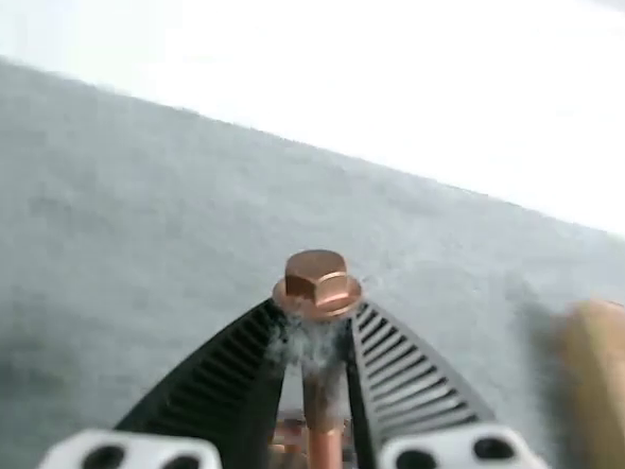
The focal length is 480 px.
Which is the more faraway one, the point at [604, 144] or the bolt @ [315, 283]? the point at [604, 144]
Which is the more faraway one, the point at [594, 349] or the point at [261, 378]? the point at [594, 349]
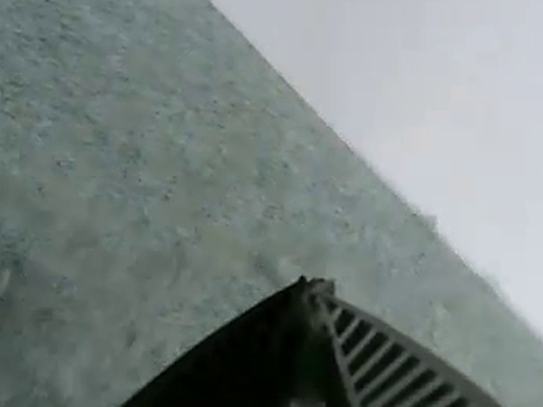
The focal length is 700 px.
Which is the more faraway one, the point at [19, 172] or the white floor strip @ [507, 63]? the white floor strip @ [507, 63]
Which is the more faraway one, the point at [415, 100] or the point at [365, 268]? the point at [415, 100]
